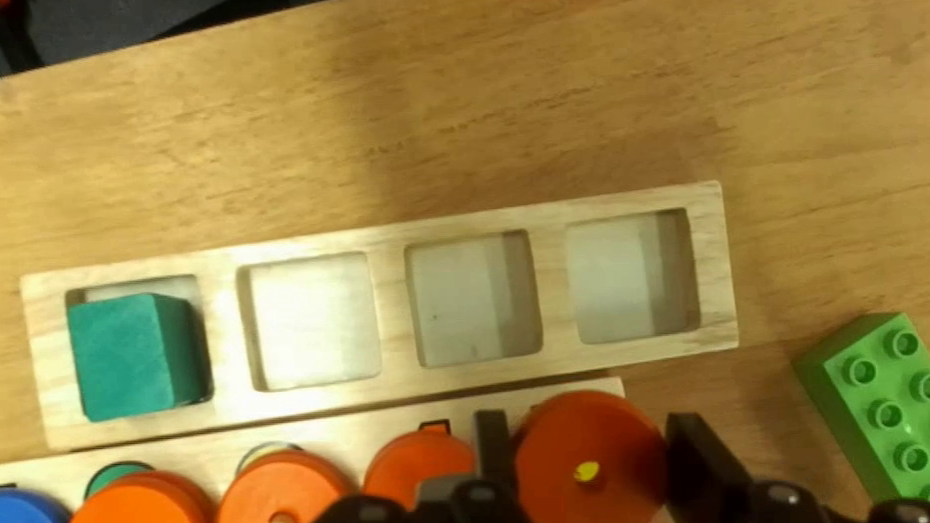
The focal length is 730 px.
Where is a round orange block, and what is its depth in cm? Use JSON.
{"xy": [590, 515], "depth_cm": 15.4}
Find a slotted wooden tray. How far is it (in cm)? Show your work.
Position in the image: (391, 301)
Endpoints: (32, 364), (730, 268)
Size in the image = sqrt((730 - 32)^2 + (364 - 268)^2) = 705 px
Physical size: about 21.1 cm
Depth = focal length * physical size / size in the image = 730 * 21.1 / 705 = 21.8 cm
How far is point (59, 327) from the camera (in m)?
0.215
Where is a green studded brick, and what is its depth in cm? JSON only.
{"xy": [898, 409], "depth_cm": 22.1}
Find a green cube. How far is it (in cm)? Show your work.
Position in the image: (128, 355)
Endpoints: (75, 365), (203, 344)
Size in the image = sqrt((203 - 75)^2 + (365 - 344)^2) = 130 px
Physical size: about 3.5 cm
Depth = focal length * physical size / size in the image = 730 * 3.5 / 130 = 19.7 cm
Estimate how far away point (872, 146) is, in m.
0.244
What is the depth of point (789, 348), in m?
0.243
